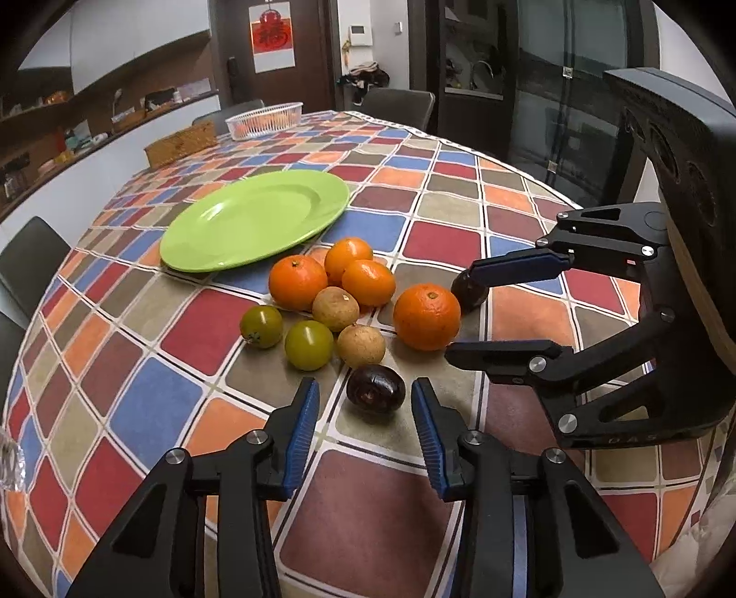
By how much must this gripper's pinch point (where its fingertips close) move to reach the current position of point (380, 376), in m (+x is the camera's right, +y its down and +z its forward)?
(0.008, -0.004, 0.004)

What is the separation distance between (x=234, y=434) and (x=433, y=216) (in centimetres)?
26.6

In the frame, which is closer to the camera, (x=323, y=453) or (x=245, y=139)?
(x=323, y=453)

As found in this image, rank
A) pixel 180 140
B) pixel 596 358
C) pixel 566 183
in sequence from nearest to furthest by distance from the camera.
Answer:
pixel 596 358 → pixel 180 140 → pixel 566 183

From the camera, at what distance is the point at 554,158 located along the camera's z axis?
3.194 ft

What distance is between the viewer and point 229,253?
0.778 feet

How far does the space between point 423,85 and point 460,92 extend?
410 millimetres

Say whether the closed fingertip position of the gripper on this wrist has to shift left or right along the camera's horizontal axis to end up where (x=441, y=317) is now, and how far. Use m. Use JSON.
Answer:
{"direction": "right", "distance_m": 0.042}

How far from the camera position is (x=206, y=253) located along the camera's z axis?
24.4 centimetres

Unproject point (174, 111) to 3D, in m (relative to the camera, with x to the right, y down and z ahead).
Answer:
(-1.228, -1.297, 1.158)

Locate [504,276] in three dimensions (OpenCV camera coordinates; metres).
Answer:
(0.079, -0.021, 0.146)

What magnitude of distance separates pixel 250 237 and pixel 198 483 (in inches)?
9.84

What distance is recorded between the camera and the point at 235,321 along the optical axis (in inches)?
7.54

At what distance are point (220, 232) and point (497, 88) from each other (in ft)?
10.951

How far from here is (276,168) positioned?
43.1 centimetres

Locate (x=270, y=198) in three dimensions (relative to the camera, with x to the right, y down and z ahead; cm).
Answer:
(-11.9, -14.5, 32.3)

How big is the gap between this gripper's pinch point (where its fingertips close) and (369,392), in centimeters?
0.5

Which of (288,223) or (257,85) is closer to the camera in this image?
(288,223)

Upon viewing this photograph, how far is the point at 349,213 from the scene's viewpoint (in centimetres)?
28.9

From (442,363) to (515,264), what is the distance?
7.1 cm

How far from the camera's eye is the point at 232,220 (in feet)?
0.959

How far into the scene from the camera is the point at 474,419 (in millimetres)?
137

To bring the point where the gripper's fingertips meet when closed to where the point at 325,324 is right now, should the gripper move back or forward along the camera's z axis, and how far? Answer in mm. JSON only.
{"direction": "forward", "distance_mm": 37}

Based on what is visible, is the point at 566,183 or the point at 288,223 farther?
the point at 566,183

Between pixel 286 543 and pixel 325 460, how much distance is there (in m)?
0.049

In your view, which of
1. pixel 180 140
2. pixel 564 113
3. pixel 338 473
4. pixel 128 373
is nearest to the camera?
pixel 338 473

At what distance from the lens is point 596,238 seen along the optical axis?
4.11 inches
